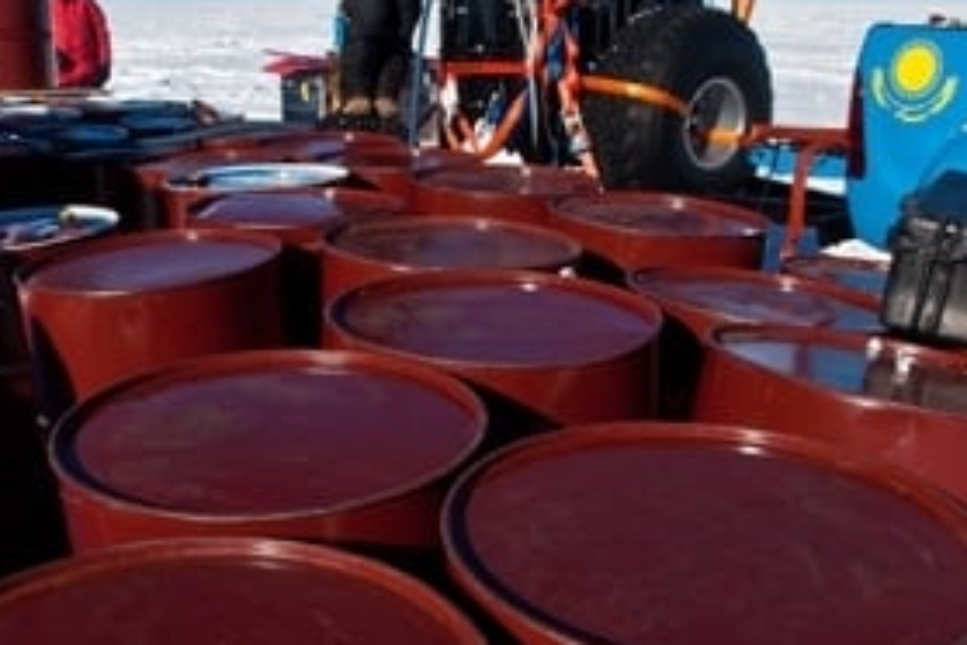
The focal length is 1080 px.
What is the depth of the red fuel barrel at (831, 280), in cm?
352.9
